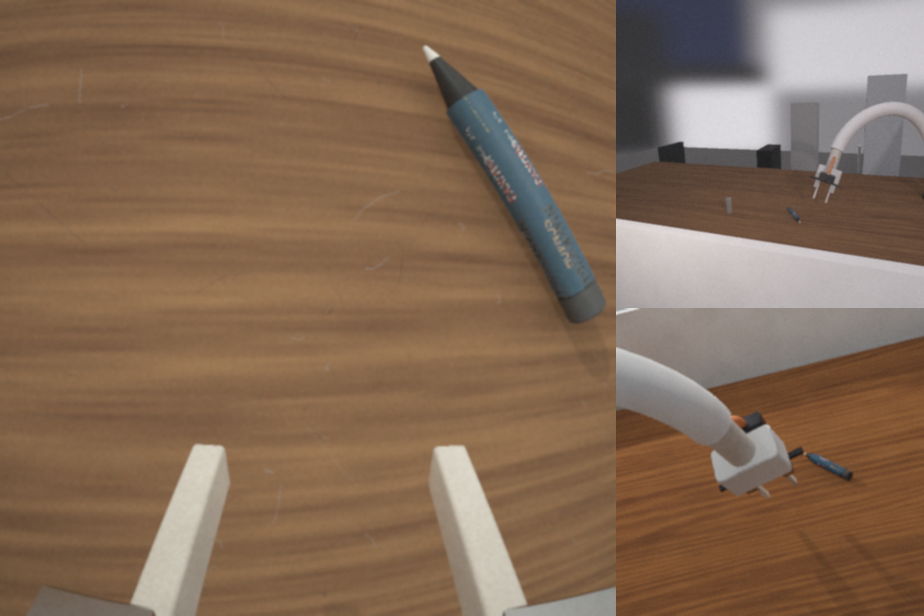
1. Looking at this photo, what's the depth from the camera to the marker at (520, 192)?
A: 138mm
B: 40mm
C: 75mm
A
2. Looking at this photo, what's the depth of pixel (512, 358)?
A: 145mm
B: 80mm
A
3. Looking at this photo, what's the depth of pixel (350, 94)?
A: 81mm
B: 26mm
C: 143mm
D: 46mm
C
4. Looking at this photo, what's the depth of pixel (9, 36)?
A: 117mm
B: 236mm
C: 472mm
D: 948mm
A
